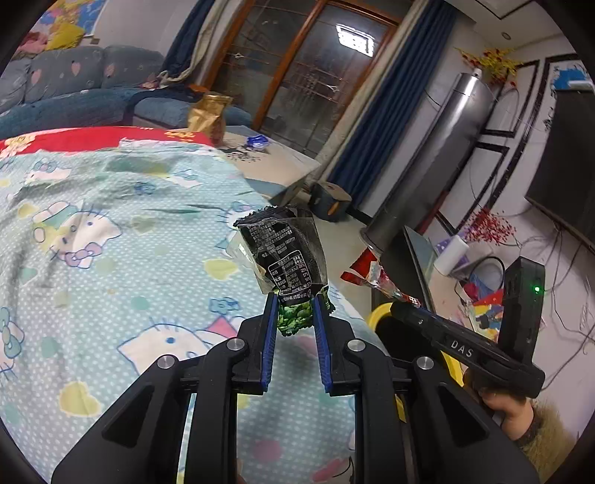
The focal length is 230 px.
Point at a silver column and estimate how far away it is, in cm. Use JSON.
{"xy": [447, 143], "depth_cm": 132.7}
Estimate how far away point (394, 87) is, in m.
1.46
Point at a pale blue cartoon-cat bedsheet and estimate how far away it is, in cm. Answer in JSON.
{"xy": [118, 273], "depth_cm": 16.5}
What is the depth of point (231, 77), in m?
2.03
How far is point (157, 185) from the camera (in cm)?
25.1
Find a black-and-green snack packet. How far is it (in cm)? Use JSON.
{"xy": [282, 239], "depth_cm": 12.4}
